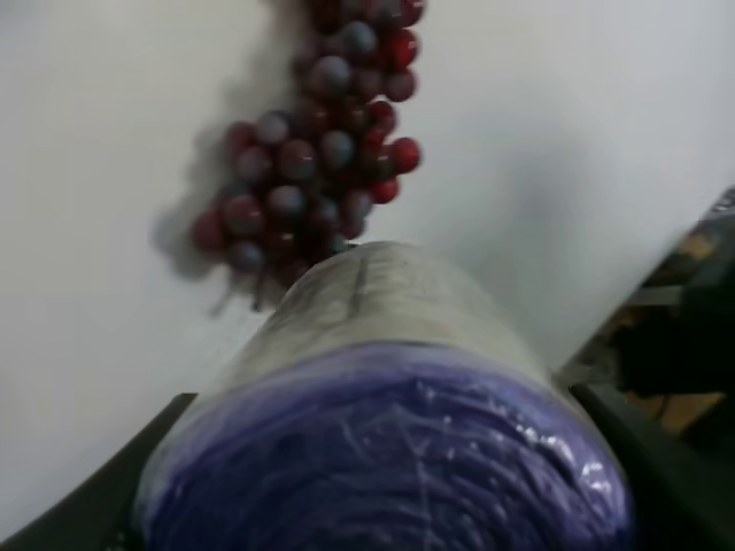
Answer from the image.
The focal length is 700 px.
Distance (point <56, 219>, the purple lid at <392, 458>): 27.9 centimetres
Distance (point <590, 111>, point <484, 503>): 46.1 centimetres
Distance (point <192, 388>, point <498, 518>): 28.0 centimetres
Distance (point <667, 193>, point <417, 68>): 23.4 centimetres
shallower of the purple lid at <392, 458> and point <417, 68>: the purple lid at <392, 458>
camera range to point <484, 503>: 7.3 centimetres
